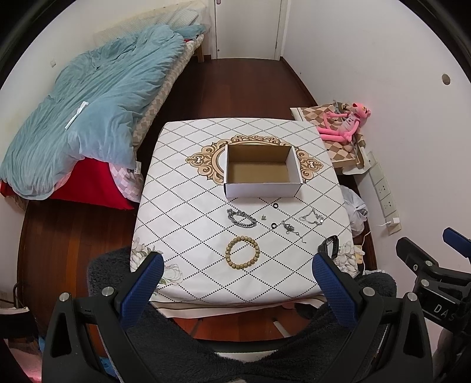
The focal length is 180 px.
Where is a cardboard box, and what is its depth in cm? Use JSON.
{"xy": [255, 171], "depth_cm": 49.2}
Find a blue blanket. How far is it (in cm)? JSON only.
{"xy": [120, 76], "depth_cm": 60.4}
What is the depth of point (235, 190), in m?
0.419
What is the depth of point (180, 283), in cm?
35.4
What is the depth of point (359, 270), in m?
0.739
